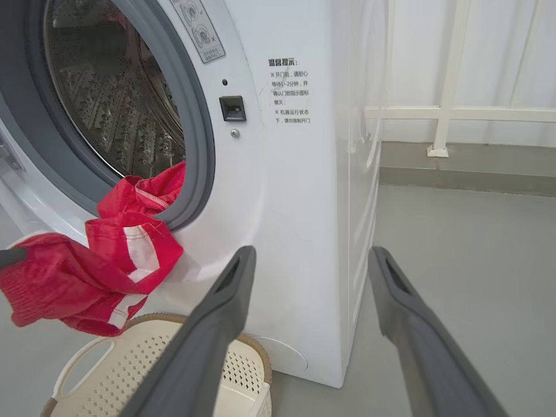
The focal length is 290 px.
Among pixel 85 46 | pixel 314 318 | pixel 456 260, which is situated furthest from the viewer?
pixel 456 260

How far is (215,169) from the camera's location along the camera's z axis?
1.020 feet

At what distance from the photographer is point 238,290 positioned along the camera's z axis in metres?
0.08

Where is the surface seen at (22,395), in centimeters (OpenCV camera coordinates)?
(-49.8, 36.5, 56.2)

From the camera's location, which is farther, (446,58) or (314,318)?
(446,58)

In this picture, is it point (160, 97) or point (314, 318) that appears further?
point (160, 97)

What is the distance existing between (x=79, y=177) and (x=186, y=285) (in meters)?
0.24

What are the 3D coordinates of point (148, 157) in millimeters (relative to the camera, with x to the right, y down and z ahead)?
(-275, -109, 625)

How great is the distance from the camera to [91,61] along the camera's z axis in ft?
1.74

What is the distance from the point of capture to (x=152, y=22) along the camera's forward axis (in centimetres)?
24.2

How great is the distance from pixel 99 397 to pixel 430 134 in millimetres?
1131

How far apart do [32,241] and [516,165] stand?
115.1 centimetres

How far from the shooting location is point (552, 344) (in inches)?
17.88

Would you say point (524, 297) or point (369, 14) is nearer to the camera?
point (369, 14)

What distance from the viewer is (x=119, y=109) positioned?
24.02 inches

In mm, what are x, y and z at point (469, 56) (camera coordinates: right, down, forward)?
(606, -482, 830)

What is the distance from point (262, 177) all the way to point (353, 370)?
1.333ft

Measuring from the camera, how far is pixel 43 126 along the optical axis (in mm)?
432

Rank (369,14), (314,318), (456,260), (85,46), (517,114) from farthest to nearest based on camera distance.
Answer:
(517,114) > (456,260) > (85,46) > (314,318) > (369,14)

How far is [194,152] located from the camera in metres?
0.30

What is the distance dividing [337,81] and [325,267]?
18.7cm

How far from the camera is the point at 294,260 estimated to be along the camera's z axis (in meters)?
0.32

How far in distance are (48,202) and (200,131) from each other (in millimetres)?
361
